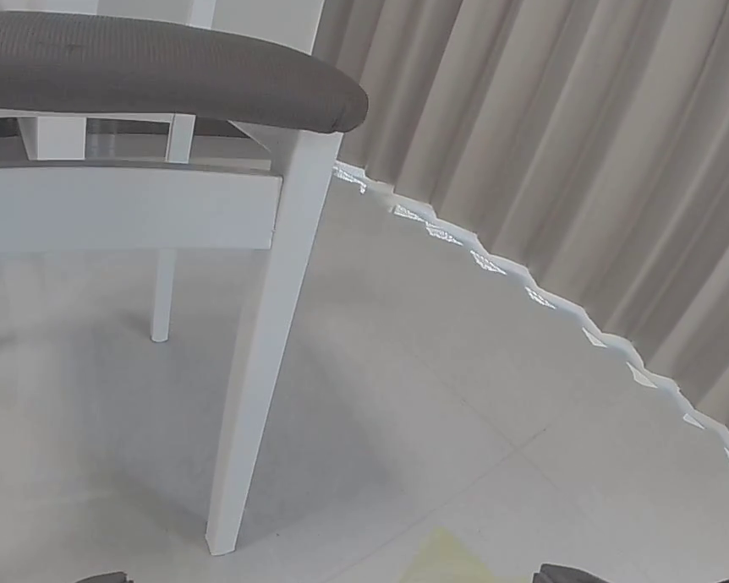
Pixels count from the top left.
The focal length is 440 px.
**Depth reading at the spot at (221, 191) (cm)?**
Relative to the camera, the spot at (221, 191) sits at a depth of 20.8 centimetres.

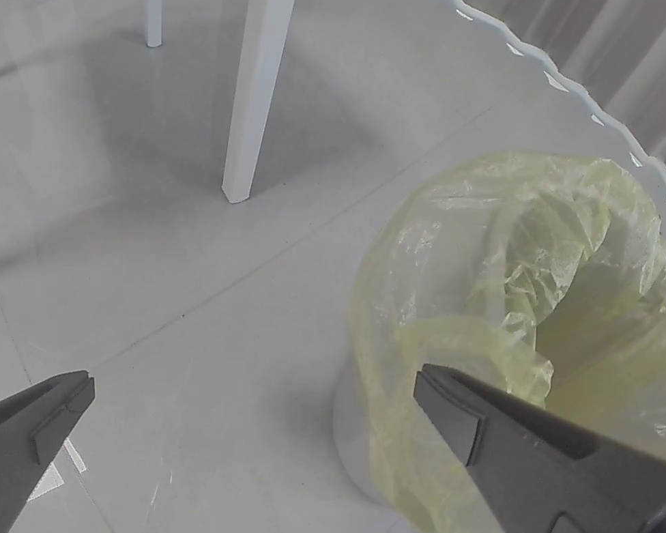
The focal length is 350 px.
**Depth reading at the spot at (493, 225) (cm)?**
Relative to the camera, the spot at (493, 225) sits at a depth of 16.7 centimetres.

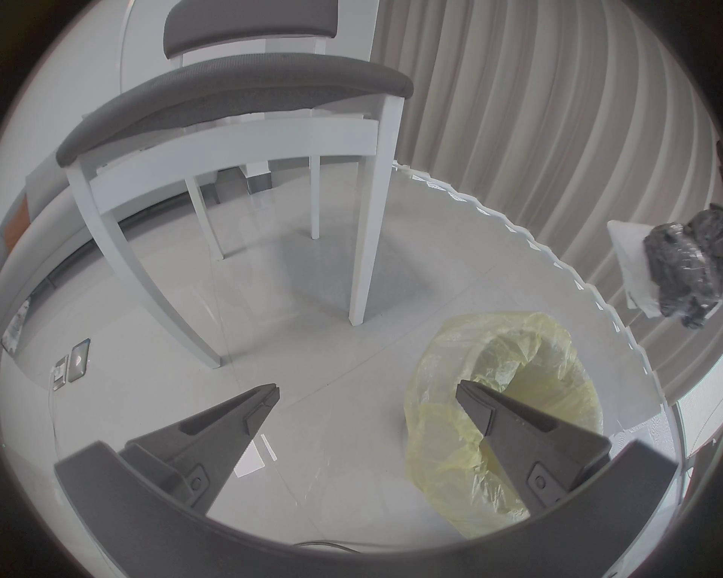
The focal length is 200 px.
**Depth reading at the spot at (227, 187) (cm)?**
Relative to the camera, the spot at (227, 187) sits at a depth of 99.3 centimetres.

